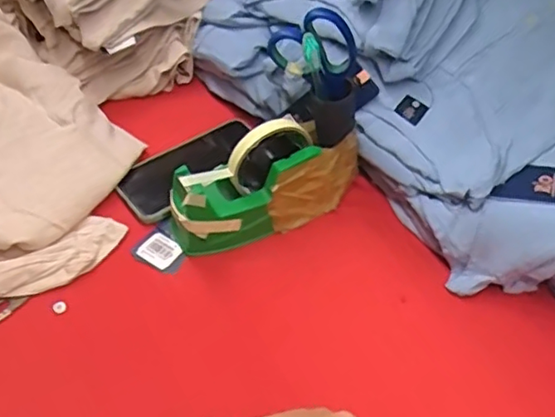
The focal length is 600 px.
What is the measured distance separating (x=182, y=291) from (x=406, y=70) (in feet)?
0.96

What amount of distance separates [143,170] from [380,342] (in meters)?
0.30

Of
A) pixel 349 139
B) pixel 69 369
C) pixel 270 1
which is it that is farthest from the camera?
pixel 270 1

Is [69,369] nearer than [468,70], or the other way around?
[69,369]

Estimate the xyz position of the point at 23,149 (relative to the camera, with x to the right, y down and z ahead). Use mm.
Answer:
(-257, -60, 596)

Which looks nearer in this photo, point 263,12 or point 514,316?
point 514,316

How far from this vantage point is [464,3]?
1.888ft

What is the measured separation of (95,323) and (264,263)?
0.530ft

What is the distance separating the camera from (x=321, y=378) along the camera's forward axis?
1.725 feet

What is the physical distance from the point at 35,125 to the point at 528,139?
1.588 ft

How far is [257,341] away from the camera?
546 millimetres

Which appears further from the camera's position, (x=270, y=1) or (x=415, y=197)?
(x=270, y=1)

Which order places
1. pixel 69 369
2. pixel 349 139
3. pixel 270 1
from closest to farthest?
pixel 69 369 → pixel 349 139 → pixel 270 1

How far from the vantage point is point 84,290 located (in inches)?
21.07

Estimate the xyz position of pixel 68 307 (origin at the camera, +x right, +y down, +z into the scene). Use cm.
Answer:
(-18.5, 8.8, 52.3)

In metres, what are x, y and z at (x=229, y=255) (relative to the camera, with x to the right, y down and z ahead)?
(-0.045, 0.044, 0.563)

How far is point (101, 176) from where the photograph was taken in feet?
1.98

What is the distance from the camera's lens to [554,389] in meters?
0.49

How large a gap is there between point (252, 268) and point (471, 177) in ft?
0.69

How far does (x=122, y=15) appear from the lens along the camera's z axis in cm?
66.8

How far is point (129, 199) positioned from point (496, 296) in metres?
0.36

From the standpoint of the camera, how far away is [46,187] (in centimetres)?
56.4

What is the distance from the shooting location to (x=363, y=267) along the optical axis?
1.829 ft
